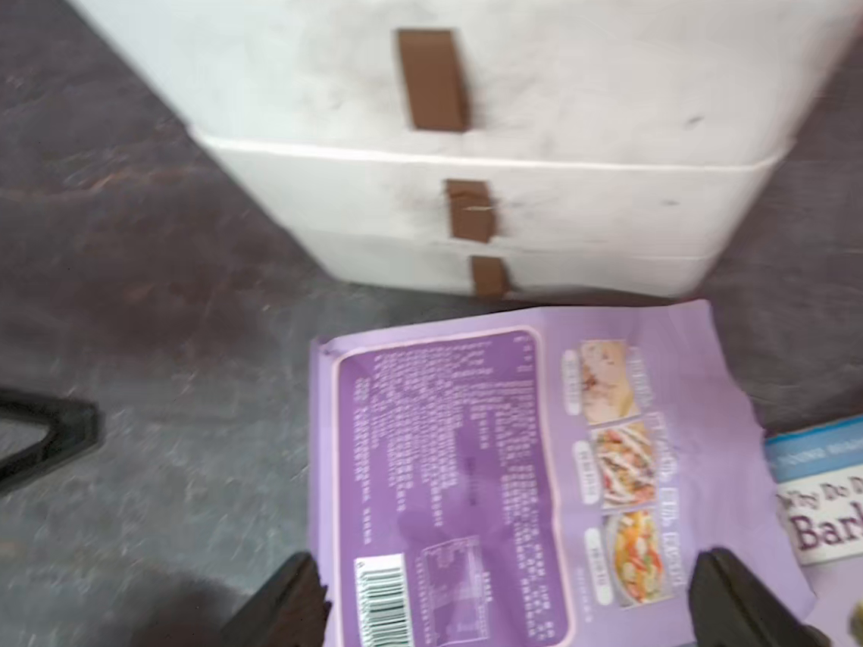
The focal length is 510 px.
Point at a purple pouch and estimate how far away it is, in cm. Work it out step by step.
Position in the image: (538, 453)
Edges: (311, 525), (764, 458)
Size in the image = √((764 - 311)² + (525 - 458)²) = 458 px
True size ≈ 23.7 cm
Depth = focal length × true size / size in the image = 510 × 23.7 / 458 = 26.4 cm
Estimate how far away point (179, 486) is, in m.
0.33
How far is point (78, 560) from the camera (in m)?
0.32
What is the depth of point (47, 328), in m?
0.38
